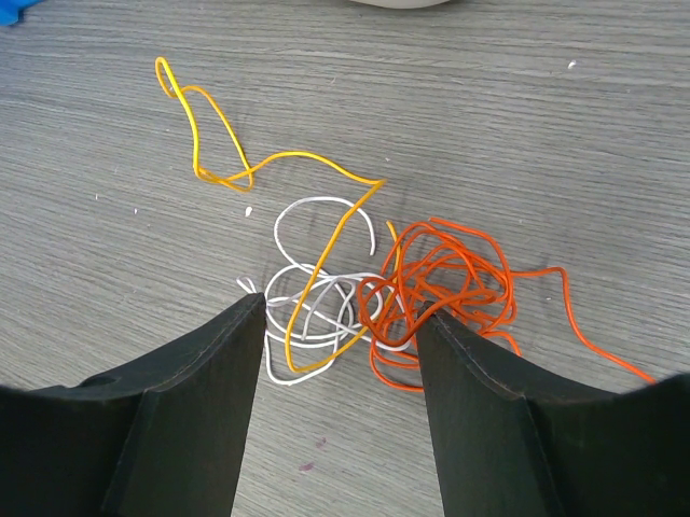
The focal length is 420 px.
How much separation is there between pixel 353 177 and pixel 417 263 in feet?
0.18

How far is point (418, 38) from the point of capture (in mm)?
208

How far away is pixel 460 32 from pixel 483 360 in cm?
17.4

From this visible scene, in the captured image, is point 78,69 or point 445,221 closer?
point 445,221

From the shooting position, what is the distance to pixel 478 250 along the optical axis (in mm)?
195

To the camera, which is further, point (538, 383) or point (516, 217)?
point (516, 217)

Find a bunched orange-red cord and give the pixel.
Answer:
[453, 269]

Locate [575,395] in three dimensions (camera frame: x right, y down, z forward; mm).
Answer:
(37, 22, 67)

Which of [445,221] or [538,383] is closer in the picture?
[538,383]

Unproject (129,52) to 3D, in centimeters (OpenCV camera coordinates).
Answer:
(-13.9, -13.2, 26.8)

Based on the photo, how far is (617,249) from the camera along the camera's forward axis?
0.581 ft

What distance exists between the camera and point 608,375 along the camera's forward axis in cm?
17.6

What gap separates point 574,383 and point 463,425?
0.084 feet

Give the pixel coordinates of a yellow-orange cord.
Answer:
(220,140)

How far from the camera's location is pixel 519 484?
66 mm

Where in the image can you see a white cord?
[313, 323]

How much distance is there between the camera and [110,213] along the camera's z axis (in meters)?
0.27

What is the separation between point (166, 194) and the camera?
0.832 ft

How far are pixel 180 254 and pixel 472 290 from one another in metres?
0.17

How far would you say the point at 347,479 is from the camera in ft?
0.69
